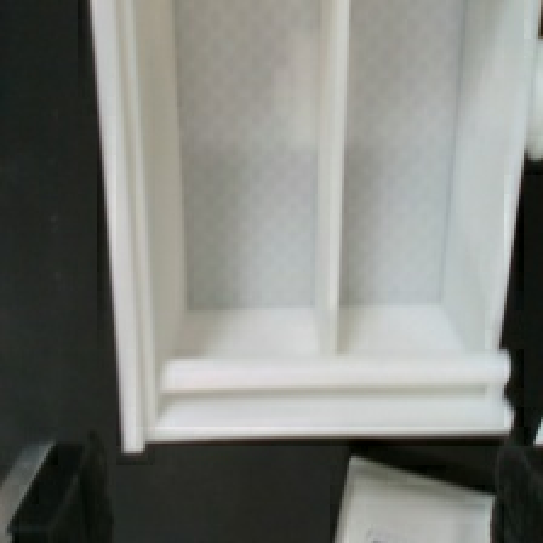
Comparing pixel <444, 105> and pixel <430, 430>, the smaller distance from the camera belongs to pixel <430, 430>.
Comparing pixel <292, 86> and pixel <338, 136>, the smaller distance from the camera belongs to pixel <338, 136>.
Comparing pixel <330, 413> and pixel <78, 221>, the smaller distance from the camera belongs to pixel <330, 413>.
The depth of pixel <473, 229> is 6.3 inches.
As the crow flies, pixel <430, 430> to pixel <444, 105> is 3.3 inches.
